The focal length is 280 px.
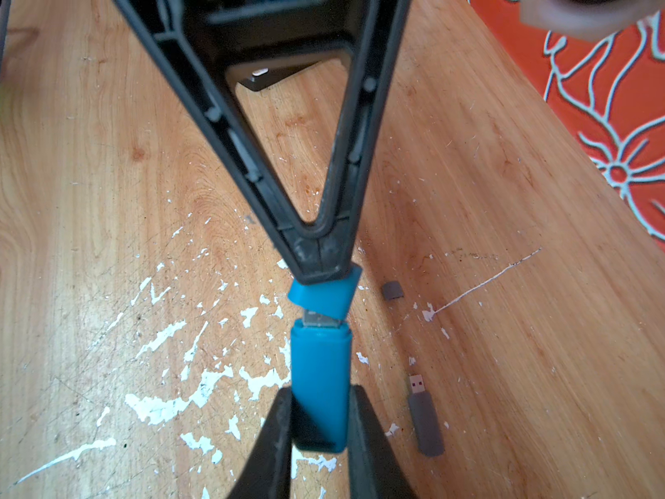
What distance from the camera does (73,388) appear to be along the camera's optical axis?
188 mm

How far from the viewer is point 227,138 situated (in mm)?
67

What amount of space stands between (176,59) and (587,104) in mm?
591

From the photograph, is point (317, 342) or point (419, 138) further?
point (419, 138)

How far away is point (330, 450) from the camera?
0.308 feet

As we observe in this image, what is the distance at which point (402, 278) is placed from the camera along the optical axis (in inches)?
11.06

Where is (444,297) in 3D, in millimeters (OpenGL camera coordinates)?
(111, -44, -284)

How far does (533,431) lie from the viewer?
25.0 centimetres

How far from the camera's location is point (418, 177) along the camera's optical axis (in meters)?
0.342

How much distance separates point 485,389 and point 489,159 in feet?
0.910

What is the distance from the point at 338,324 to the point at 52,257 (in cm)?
26.0

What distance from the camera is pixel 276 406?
8.4 cm

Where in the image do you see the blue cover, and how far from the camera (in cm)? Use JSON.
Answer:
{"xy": [326, 295], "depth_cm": 8.9}

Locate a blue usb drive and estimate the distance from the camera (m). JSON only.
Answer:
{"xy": [319, 380], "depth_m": 0.091}

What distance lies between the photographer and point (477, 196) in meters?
0.352

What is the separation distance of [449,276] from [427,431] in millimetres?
136

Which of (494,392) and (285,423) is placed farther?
(494,392)

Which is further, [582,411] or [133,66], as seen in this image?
[133,66]

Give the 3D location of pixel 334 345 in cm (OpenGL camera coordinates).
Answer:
(0.1, -2.9, -9.0)
